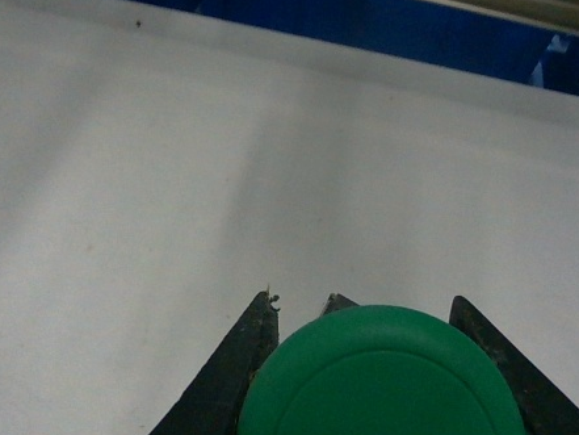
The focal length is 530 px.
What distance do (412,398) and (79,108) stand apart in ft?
1.11

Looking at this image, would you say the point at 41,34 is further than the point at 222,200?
Yes

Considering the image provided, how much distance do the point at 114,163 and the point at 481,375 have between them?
0.976ft

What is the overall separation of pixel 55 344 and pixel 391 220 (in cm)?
19.4

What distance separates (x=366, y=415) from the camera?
0.07 metres

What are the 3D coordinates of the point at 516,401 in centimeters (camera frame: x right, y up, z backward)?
(3.1, -2.5, -7.3)

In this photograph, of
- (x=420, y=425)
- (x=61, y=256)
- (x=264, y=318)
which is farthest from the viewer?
(x=61, y=256)

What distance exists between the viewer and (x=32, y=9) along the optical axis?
405 millimetres

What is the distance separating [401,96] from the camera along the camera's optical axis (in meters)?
0.38

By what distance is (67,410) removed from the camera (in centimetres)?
25.0

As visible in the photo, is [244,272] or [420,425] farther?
[244,272]

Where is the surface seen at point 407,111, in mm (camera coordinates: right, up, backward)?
(84, 76, -369)

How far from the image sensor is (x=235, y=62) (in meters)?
0.39

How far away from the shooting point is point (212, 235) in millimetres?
305

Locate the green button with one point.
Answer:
(387, 409)

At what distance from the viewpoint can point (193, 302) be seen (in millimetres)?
282

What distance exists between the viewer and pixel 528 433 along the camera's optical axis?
0.225 ft
